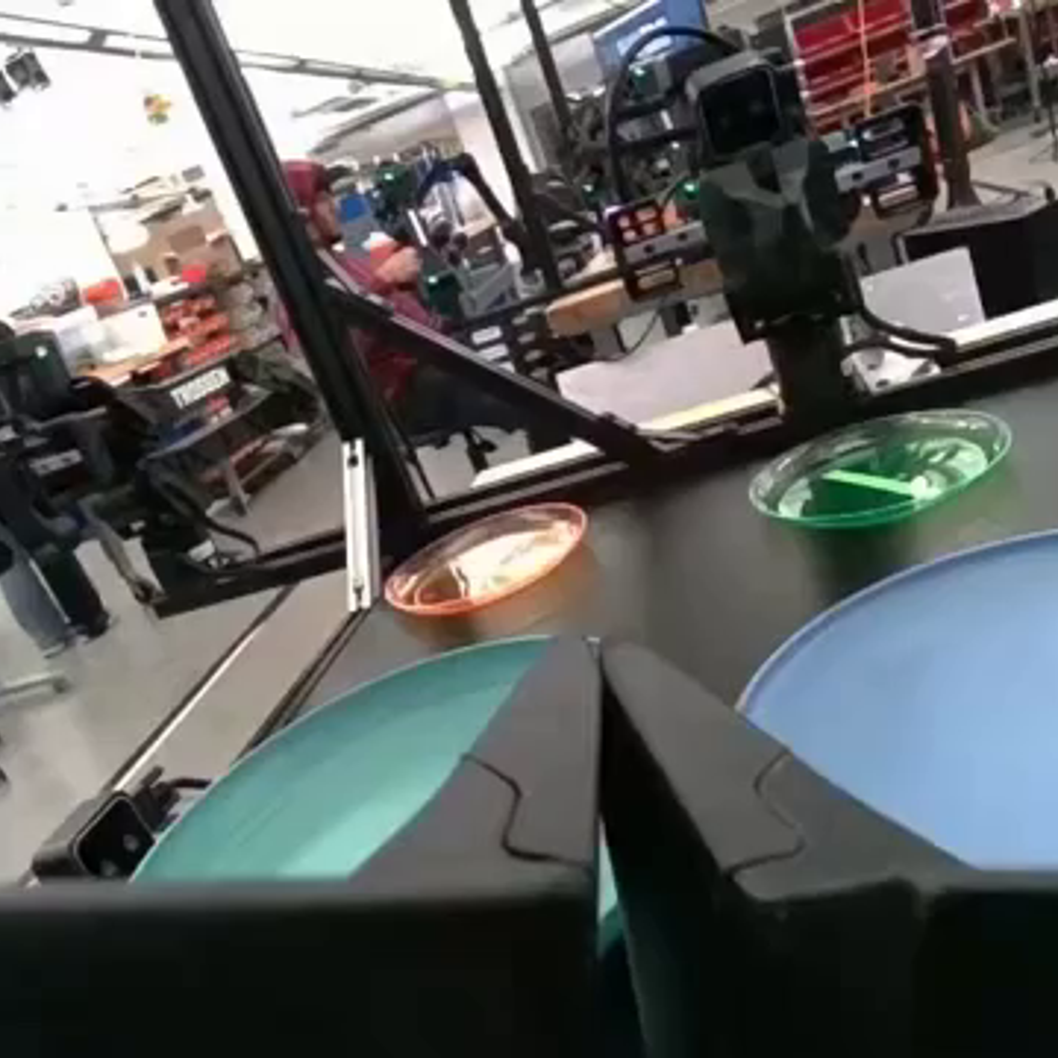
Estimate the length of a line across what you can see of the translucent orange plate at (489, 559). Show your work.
True size: about 15.2 cm
Edges: (391, 602), (586, 519)
Size in pixels = sqrt((586 - 391)^2 + (602 - 519)^2) = 212 px
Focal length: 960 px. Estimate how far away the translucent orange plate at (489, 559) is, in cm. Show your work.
Depth = focal length * true size / size in pixels = 960 * 15.2 / 212 = 68.8 cm
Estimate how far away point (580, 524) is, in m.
0.685
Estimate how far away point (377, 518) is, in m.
0.793
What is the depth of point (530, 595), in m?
0.629
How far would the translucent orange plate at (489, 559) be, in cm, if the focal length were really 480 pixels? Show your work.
Depth = focal length * true size / size in pixels = 480 * 15.2 / 212 = 34.4 cm
